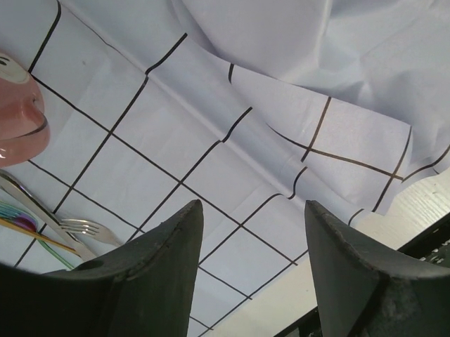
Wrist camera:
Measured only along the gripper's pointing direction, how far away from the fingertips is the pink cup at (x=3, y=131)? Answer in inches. 3.3 in
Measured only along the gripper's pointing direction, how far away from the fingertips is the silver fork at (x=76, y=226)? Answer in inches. 3.3 in
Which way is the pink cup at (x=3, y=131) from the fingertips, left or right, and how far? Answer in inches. 7.4 in left
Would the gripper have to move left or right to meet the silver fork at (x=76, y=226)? left
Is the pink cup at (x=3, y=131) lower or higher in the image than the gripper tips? higher
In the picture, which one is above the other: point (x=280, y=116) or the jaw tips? point (x=280, y=116)
